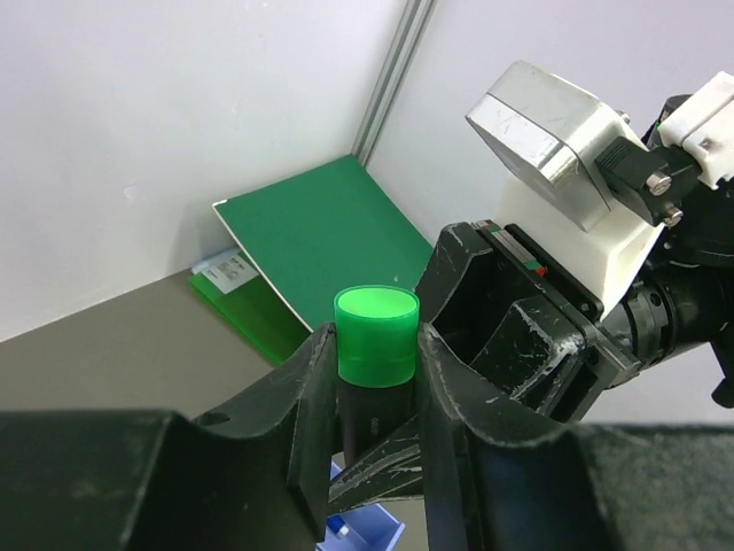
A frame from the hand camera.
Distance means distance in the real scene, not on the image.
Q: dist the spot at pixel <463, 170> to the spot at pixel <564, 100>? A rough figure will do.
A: It's about 625 mm.
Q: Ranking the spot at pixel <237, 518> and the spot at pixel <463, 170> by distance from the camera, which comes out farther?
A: The spot at pixel <463, 170>.
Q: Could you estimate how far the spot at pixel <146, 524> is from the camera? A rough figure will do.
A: 33 mm, roughly.
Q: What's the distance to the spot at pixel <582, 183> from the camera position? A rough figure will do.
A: It's roughly 124 mm from the lens.
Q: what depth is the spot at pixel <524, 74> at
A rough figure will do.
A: I'd say 131 mm.
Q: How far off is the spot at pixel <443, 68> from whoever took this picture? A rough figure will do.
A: The camera is 682 mm from the spot at pixel <443, 68>.
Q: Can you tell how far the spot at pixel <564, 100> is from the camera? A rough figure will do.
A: Estimated at 121 mm.
